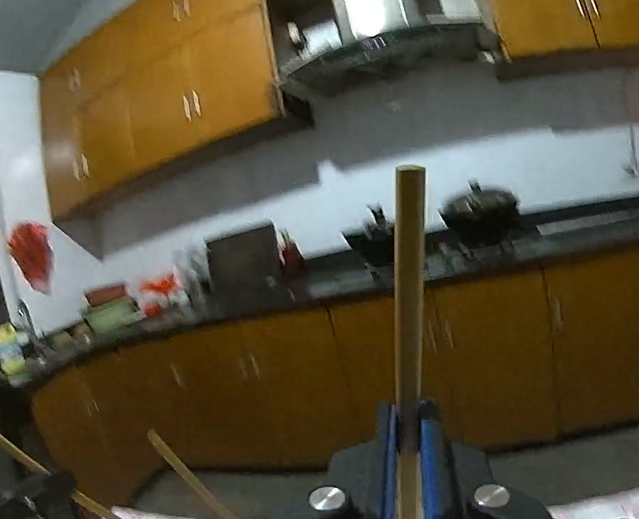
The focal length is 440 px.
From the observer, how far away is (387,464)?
8.8 centimetres

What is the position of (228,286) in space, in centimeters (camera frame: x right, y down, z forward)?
(-48.3, 13.5, 228.7)

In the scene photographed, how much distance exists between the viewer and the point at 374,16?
1.629 metres

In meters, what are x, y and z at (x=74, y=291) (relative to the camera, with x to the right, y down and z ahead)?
(-1.550, 0.152, 2.427)

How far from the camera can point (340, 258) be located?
2135mm

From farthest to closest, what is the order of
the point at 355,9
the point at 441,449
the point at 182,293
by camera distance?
the point at 182,293
the point at 355,9
the point at 441,449

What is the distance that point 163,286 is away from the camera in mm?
2424

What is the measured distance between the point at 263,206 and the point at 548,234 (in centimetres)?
138.2

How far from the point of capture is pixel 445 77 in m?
1.862

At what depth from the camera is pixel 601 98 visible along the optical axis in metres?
1.618

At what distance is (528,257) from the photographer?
132.3cm

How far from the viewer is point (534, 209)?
1801 mm

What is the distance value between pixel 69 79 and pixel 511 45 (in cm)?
235.5

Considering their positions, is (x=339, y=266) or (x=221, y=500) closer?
(x=221, y=500)

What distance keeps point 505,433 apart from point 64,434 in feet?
5.977

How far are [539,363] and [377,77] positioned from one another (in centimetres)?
140.2

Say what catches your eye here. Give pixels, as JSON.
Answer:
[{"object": "thin wooden chopstick", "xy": [410, 298]}]

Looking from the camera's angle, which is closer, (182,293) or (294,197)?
(294,197)
